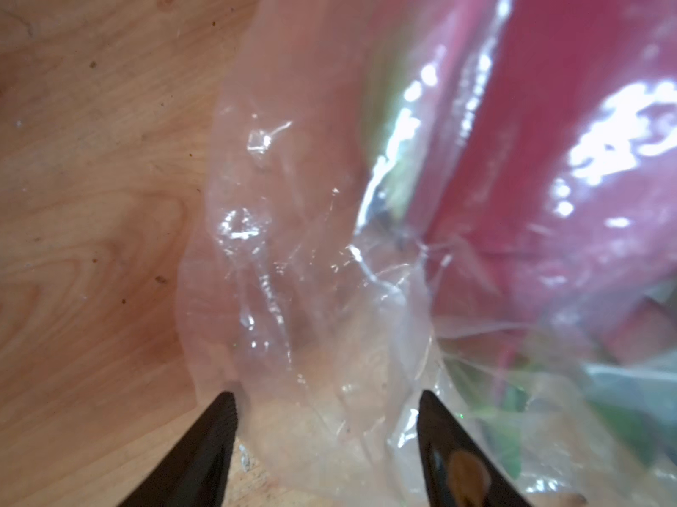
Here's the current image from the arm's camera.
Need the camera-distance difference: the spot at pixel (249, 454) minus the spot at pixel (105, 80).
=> 0.8 inches.
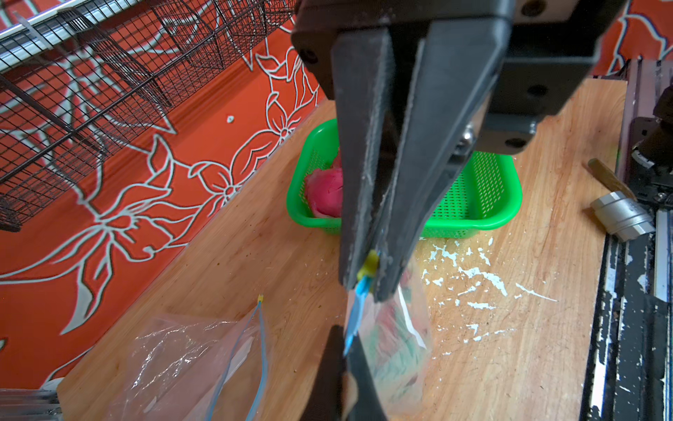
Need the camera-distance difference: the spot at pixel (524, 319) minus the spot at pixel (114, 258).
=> -5.3 inches.
